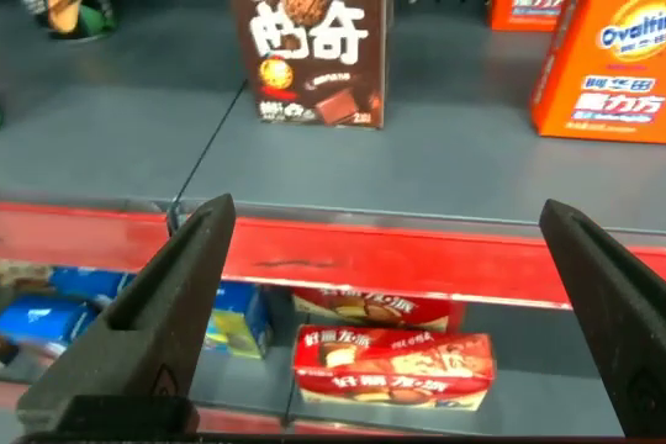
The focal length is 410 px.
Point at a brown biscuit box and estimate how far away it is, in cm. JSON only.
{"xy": [315, 56], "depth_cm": 26.1}
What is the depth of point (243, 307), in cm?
50.0
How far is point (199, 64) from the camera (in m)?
0.354
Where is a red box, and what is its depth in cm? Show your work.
Location: (395, 364)
Edge pixels: (293, 362), (493, 372)
Size in the image = √((493 − 293)² + (372 − 362)²) = 200 px
Physical size ≈ 23.1 cm
Distance from the camera = focal length × physical size ÷ size in the image = 410 × 23.1 ÷ 200 = 47.4 cm
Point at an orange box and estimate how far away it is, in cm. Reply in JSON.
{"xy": [648, 68], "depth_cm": 22.8}
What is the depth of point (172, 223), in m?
0.237
